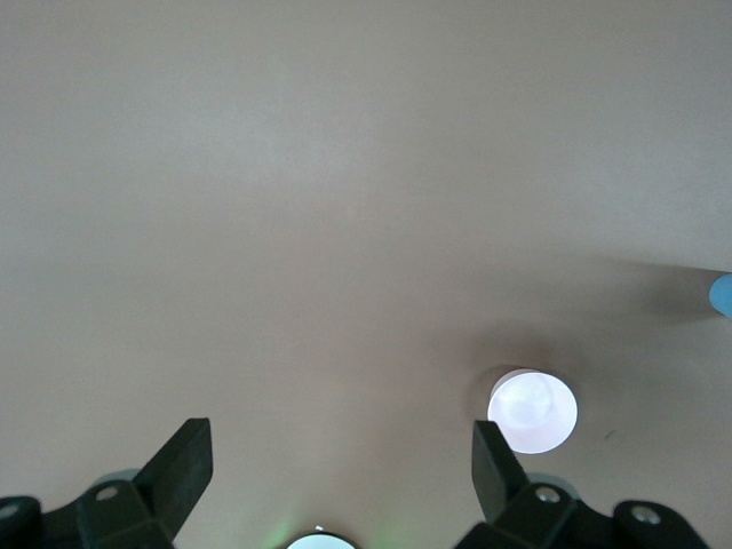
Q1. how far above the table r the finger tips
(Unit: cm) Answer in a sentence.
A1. The drop is 46.9cm.

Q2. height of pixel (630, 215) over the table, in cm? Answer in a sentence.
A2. It's 0.0cm up.

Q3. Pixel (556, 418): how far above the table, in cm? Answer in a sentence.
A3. Its height is 2.4cm.

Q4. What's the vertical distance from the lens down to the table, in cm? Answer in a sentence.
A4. It's 61.8cm up.

